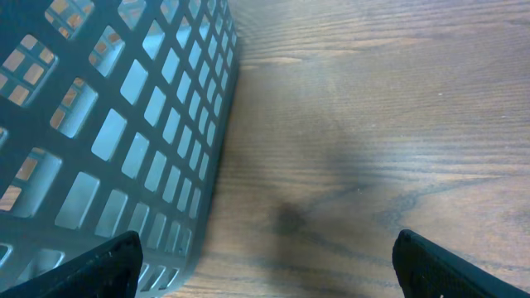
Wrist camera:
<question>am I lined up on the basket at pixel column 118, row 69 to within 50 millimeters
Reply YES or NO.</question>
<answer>NO.</answer>
